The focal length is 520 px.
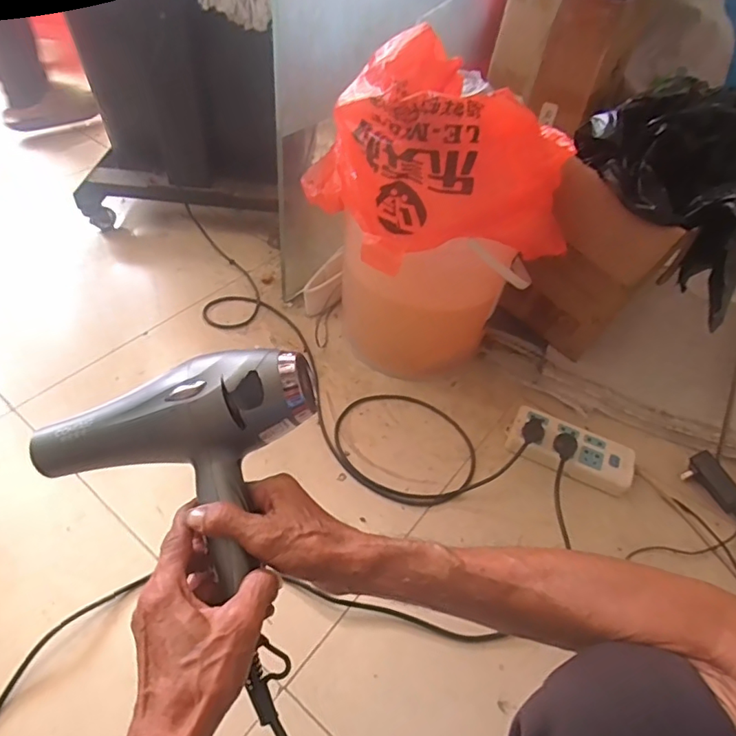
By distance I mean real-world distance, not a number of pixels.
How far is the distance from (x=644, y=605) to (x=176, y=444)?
335 mm

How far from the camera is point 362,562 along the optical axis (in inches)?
14.12

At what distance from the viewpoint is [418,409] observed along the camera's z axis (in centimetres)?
85.2

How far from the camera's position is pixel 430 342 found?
0.846 m

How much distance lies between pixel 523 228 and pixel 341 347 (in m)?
0.377

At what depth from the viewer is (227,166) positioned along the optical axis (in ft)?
3.725

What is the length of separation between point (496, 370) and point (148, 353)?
59.4 cm

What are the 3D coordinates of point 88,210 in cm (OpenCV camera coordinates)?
(-56.2, -31.6, 105.0)

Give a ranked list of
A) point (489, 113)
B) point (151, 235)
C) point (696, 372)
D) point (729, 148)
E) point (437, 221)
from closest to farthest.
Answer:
point (489, 113), point (437, 221), point (729, 148), point (696, 372), point (151, 235)

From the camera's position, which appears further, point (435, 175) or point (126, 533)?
point (126, 533)

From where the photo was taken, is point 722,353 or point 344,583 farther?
point 722,353

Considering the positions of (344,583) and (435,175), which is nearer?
(344,583)

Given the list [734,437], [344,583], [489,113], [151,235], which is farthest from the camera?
[151,235]

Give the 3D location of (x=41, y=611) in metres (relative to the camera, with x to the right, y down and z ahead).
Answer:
(-0.388, 0.289, 0.621)

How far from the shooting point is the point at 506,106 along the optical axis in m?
0.573

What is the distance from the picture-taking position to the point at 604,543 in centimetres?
71.4

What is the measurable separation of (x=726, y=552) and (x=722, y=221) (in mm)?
450

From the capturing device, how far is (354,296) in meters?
0.854

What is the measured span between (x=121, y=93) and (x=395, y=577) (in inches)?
39.70

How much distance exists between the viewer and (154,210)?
1.180 metres

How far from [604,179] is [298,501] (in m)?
0.616

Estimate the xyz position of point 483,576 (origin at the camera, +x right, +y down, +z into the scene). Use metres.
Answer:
(0.077, 0.137, 0.345)

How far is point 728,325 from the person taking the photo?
1011 mm
